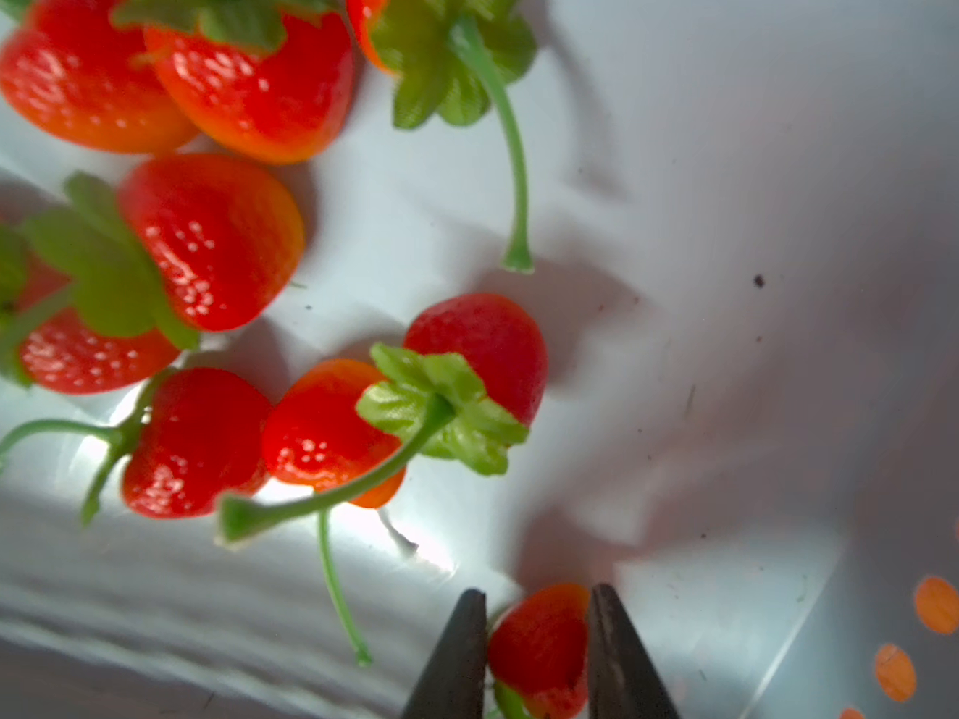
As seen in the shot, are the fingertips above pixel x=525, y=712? yes
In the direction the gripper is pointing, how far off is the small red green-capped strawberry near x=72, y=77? ~1.5 cm
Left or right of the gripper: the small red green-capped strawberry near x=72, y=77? left
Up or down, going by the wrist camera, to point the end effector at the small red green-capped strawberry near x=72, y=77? up
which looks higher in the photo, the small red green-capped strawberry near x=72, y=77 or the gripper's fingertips the small red green-capped strawberry near x=72, y=77
